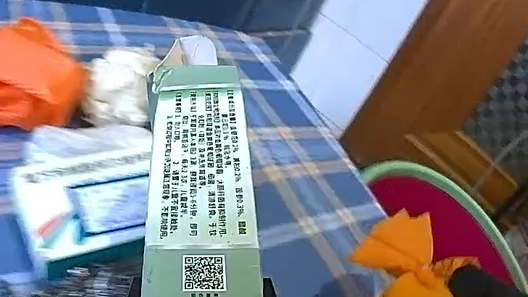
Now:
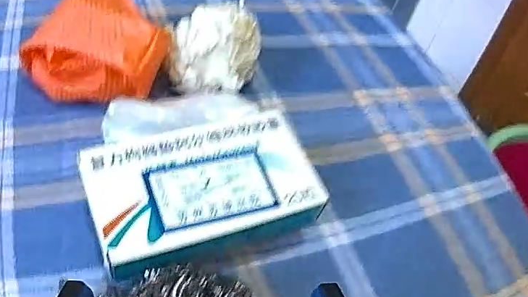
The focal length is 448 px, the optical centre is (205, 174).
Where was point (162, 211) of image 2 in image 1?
[85, 219]
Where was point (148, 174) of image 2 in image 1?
[72, 188]
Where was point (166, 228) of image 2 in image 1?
[89, 233]
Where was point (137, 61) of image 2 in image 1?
[59, 93]
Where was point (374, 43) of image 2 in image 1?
[262, 87]
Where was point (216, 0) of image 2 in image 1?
[123, 43]
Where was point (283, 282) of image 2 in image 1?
hidden
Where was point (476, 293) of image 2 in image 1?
out of view
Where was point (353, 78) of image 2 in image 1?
hidden
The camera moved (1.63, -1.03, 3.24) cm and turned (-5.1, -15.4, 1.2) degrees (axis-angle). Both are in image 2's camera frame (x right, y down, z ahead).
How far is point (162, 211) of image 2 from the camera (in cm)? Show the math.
Same point in image 1: (85, 219)
Lens distortion: small
Without the rotation = (85, 219) rotated by (5.1, 15.4, -1.2) degrees = (209, 179)
Parallax in x = 209 - 162 = 47 px
Pixels from centre = 209 - 205 = 4 px
Depth = (focal length * move right - pixels from centre * move ahead) / parallax = (448 * 1.63 - 4 * 3.24) / 47 = (730.24 - 12.96) / 47 = 717.28 / 47 = 15.3 cm
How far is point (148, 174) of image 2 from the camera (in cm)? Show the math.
Same point in image 1: (72, 188)
Lens distortion: small
Without the rotation = (72, 188) rotated by (5.1, 15.4, -1.2) degrees = (196, 150)
Parallax in x = 196 - 148 = 48 px
Pixels from centre = 196 - 205 = -9 px
Depth = (focal length * move right - pixels from centre * move ahead) / parallax = (448 * 1.63 - (-9) * 3.24) / 48 = (730.24 - (-29.16)) / 48 = 759.4 / 48 = 15.8 cm
